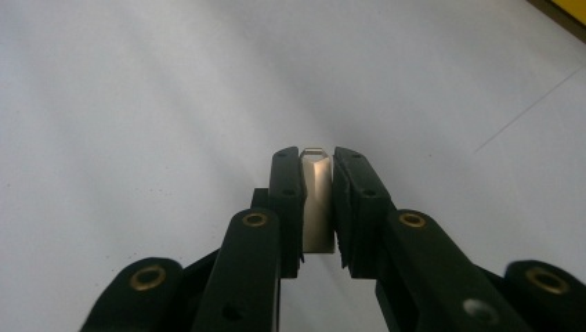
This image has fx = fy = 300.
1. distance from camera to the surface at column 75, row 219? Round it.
13 cm
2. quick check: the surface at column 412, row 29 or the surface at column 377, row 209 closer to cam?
the surface at column 377, row 209
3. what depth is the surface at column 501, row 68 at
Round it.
16 cm
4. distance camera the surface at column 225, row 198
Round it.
13 cm
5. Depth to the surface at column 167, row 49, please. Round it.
16 cm
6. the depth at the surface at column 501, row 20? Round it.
17 cm
